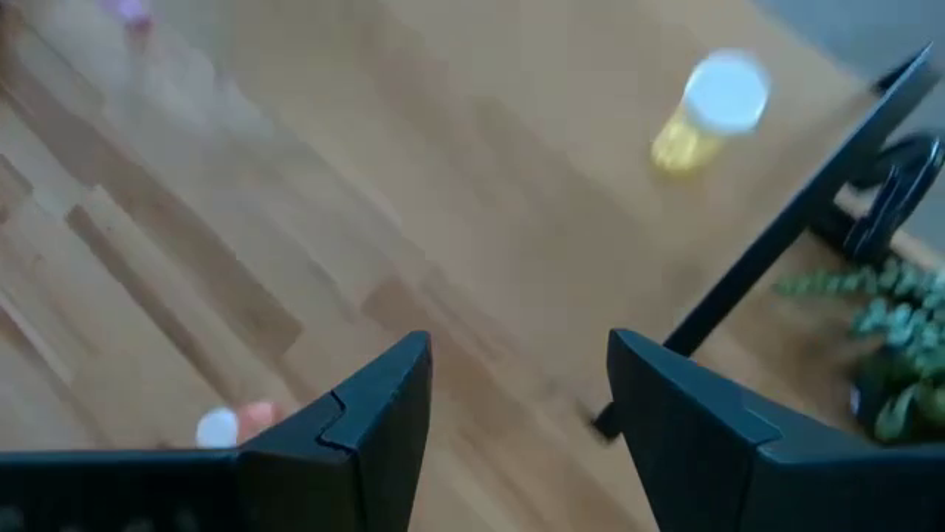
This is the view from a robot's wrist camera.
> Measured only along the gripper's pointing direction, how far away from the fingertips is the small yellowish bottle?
7.5 centimeters
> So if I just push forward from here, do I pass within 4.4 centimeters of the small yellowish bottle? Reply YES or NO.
NO
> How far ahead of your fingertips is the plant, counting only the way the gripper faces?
17.1 centimeters
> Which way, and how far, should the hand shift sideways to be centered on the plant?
25.3 centimeters right
